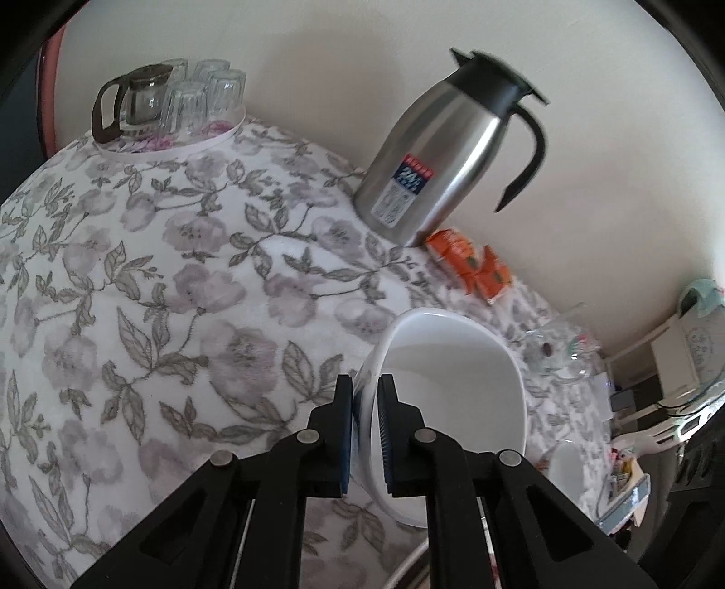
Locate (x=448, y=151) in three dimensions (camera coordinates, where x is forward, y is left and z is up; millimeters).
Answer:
(255, -94, 174)

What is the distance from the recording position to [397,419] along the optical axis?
8.8 centimetres

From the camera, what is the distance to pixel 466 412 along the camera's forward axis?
0.169m

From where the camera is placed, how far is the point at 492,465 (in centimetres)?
6.8

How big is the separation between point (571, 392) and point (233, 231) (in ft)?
1.961

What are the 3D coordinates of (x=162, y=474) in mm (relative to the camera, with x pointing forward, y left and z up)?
(137, 145, -119)

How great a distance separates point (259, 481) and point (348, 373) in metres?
0.181

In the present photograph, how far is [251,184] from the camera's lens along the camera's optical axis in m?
0.304

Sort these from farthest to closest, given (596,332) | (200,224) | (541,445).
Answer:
(596,332) → (541,445) → (200,224)

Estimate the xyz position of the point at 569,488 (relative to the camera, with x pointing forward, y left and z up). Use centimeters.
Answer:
(24.3, -28.8, -24.4)

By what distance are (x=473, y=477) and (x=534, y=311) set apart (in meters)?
0.487

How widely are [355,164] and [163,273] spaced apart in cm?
35.3

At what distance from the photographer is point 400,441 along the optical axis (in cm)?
7.8

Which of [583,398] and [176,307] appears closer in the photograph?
[176,307]

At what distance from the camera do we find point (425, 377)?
0.600 feet

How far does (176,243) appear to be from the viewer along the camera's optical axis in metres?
0.225

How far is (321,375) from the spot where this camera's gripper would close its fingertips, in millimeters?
109

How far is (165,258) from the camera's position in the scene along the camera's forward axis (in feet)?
0.698

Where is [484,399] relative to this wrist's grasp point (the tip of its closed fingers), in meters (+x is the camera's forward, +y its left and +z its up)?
(0.031, -0.080, -0.022)

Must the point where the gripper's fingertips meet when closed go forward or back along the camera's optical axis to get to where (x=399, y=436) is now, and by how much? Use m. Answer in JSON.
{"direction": "back", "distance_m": 0.050}

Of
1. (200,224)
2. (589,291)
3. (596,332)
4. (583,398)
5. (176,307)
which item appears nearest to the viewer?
(176,307)

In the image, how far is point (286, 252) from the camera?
277mm

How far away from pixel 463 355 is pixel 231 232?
0.246 m

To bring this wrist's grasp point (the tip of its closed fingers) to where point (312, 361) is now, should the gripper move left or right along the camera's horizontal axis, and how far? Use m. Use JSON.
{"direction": "left", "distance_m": 0.042}

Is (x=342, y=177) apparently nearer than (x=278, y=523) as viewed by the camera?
No

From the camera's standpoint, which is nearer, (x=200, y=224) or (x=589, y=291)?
(x=200, y=224)

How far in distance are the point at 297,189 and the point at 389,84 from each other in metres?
0.227
